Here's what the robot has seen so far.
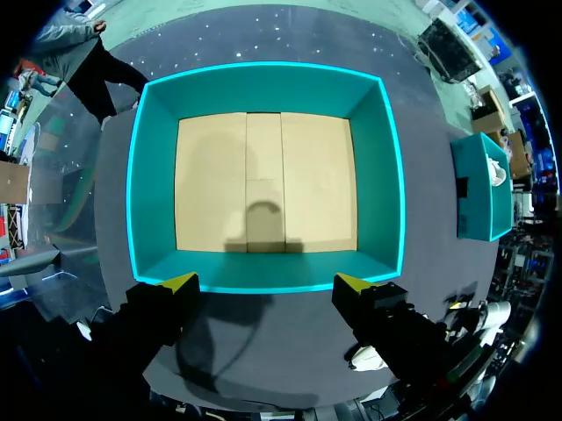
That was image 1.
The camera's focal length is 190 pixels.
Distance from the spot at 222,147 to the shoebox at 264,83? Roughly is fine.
14cm
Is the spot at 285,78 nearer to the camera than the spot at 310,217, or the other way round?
the spot at 285,78
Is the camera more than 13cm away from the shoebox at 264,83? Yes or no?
yes
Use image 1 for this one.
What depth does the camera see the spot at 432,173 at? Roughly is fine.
35cm
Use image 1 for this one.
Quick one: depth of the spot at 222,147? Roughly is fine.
33cm
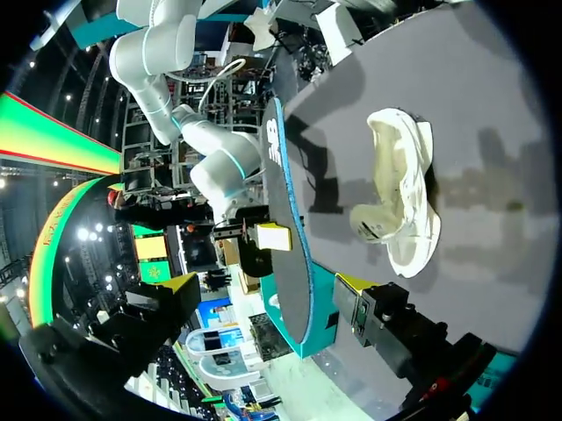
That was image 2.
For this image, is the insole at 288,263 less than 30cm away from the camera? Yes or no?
yes
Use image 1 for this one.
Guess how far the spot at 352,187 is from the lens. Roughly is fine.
34cm
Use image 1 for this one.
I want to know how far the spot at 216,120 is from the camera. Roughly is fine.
32cm
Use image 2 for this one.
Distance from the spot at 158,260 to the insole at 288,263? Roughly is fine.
723cm
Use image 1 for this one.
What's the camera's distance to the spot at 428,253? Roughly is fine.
35cm
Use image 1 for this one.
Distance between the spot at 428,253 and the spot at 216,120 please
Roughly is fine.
60cm
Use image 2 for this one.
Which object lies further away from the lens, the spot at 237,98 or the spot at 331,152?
the spot at 237,98
